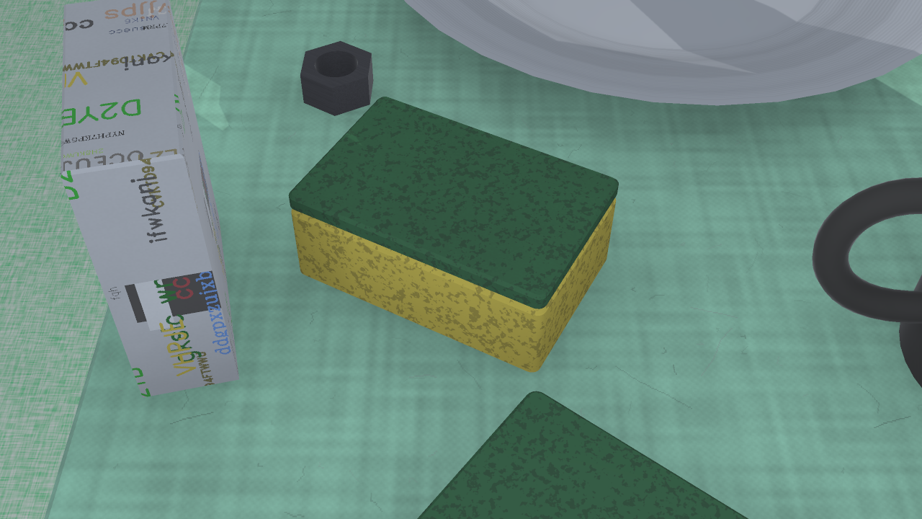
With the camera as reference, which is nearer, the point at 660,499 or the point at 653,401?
the point at 660,499

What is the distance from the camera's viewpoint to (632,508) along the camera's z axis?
252mm

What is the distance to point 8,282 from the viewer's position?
4.536 ft

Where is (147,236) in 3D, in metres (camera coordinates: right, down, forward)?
(-0.079, -0.006, 0.264)

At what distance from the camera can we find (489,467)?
0.26 m

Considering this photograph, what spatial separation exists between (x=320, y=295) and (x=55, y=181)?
1300mm

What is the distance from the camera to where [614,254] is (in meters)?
0.35

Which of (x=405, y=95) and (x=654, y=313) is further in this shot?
(x=405, y=95)

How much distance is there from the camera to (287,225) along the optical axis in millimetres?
360

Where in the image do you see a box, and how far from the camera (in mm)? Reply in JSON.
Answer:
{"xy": [145, 192], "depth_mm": 254}

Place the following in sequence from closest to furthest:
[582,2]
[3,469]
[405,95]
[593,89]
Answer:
1. [593,89]
2. [405,95]
3. [582,2]
4. [3,469]

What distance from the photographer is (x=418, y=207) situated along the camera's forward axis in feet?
1.03

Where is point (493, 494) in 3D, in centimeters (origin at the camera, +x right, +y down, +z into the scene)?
(0.8, 5.7, 25.4)

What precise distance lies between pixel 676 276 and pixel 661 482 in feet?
0.34

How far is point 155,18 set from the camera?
286 millimetres

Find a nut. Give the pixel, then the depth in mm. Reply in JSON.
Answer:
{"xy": [337, 89], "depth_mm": 391}

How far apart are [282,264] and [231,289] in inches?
0.74

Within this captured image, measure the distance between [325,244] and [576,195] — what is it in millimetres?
79

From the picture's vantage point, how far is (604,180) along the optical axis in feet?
1.06
